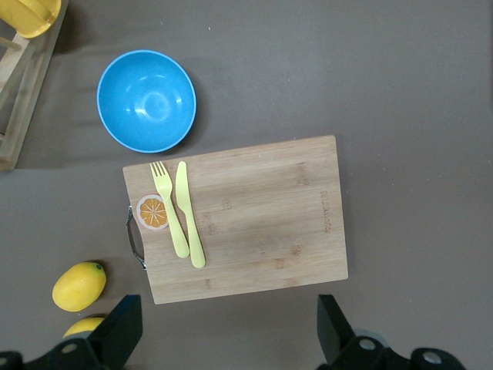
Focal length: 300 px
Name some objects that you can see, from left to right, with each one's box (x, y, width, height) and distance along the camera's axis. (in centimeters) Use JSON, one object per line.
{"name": "wooden rack", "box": [0, 0, 69, 171], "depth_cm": 40.2}
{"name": "yellow lemon", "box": [52, 262, 54, 50], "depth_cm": 45.7}
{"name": "yellow lemon", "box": [63, 318, 41, 20], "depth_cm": 49.0}
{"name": "blue bowl", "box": [97, 50, 99, 103], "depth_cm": 44.2}
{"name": "wooden cutting board", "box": [123, 136, 224, 168], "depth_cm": 47.3}
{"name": "orange slice", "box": [136, 194, 32, 36], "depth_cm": 46.8}
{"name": "yellow fork", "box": [150, 161, 39, 97], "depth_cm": 45.9}
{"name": "yellow knife", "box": [176, 161, 30, 107], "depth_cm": 46.5}

